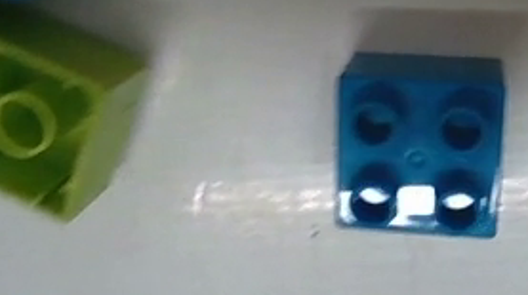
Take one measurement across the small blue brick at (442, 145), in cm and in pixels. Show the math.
True span ≈ 3.0 cm
Endpoints: (337, 139), (501, 149)
Span in the image = √((501 − 337)² + (149 − 139)²) = 164 px
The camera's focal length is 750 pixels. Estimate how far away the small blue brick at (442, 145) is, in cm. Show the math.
Distance from the camera = focal length × true span / span in the image = 750 × 3.0 / 164 = 13.7 cm
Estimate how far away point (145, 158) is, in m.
0.171
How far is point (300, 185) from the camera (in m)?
0.168
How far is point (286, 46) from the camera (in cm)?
16.0
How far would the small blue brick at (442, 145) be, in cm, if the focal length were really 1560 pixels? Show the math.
Distance from the camera = focal length × true span / span in the image = 1560 × 3.0 / 164 = 28.5 cm
